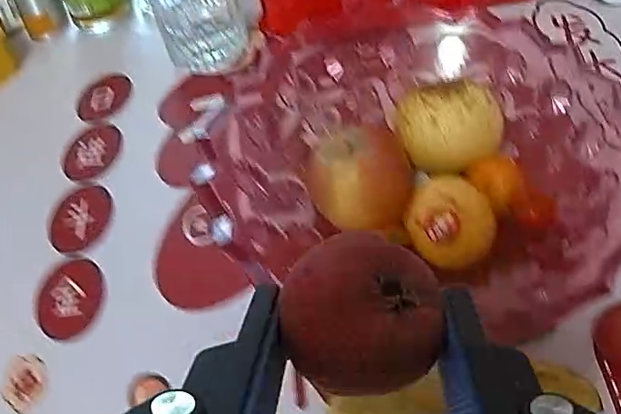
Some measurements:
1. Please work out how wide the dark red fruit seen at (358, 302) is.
The breadth of the dark red fruit seen at (358, 302) is about 31 mm.
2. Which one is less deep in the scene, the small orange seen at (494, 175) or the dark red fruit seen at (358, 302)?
In this photo, of the small orange seen at (494, 175) and the dark red fruit seen at (358, 302), the one closer to the camera is the dark red fruit.
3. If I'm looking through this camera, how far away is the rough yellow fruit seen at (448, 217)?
The camera is separated from the rough yellow fruit seen at (448, 217) by 304 mm.
